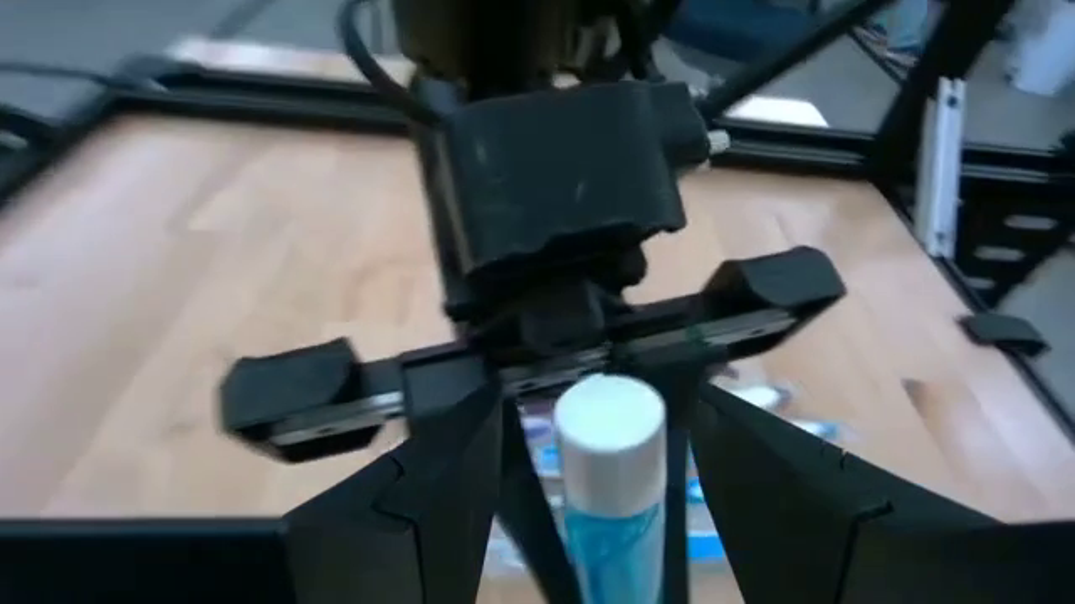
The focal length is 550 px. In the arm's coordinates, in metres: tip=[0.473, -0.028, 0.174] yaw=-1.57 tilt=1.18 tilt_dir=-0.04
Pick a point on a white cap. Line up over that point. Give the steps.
White cap: at (610, 432)
Where the gripper would land: (588, 417)
Gap right in the image ≈ 0.004 m
Gap up in the image ≈ -0.004 m
Image right, in the arm's axes = (cos(yaw), sin(yaw)) = (cos(-1.57), sin(-1.57)) = (0.001, -1.000)
Image up, in the arm's axes = (-sin(yaw), cos(yaw)) = (1.000, 0.001)
Move = gap right × image right + gap up × image up = 0.004 × (0.001, -1.000) + (-0.004) × (1.000, 0.001) = (-0.004, -0.004) m
New position = tip + move = (0.473, -0.028) + (-0.004, -0.004) = (0.469, -0.032) m
Distance to move = √((-0.004)² + (-0.004)²) = 0.006 m
Lined up to begin with (within 0.02 m)? 0.006 < 0.02, so yes
